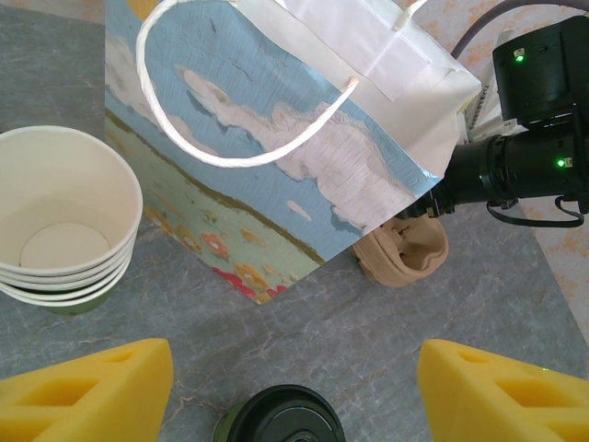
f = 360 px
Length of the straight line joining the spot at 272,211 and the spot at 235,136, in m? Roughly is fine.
I get 0.06 m.

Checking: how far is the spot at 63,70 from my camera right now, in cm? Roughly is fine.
Estimated at 41 cm.

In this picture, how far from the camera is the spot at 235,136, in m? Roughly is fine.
I'd say 0.22 m.

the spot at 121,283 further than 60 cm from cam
no

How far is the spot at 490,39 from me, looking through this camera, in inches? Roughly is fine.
The spot at 490,39 sits about 25 in away.

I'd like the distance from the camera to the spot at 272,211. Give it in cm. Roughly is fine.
26 cm from the camera.

